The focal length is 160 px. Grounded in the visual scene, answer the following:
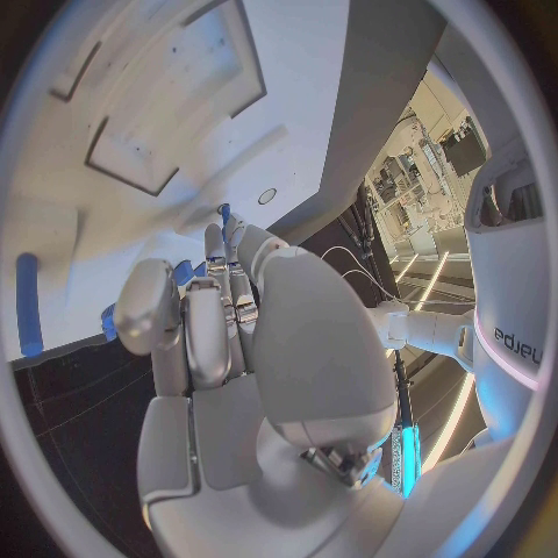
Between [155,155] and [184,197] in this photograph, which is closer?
[155,155]

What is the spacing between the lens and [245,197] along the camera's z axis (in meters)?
0.142

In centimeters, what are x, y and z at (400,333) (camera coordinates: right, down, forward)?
(36.4, 12.4, 35.5)

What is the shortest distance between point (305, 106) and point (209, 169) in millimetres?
77

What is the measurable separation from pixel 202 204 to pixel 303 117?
97 mm

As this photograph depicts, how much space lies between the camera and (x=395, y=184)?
8.295ft

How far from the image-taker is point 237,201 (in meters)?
0.141

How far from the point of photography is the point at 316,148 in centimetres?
14.0

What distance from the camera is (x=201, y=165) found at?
0.280 feet

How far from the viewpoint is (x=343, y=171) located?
235 millimetres

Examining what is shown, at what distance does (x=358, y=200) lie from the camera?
0.602 metres

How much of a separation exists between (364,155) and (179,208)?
28.9cm

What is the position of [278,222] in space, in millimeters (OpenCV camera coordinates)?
(10, -82, 279)

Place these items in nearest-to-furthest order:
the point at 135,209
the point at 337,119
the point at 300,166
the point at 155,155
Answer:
1. the point at 155,155
2. the point at 135,209
3. the point at 337,119
4. the point at 300,166

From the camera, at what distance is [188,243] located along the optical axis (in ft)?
0.491

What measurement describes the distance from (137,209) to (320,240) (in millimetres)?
661

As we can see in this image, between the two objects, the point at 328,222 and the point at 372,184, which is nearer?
the point at 328,222

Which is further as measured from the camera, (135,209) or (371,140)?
(371,140)

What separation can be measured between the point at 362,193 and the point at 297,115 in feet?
2.014

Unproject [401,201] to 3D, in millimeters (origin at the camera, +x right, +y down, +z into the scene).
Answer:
(2850, -1372, 2654)

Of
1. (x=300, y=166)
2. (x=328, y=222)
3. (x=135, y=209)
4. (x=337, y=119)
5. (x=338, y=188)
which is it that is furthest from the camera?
(x=328, y=222)

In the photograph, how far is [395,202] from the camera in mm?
2761

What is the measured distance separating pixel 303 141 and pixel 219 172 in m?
0.080
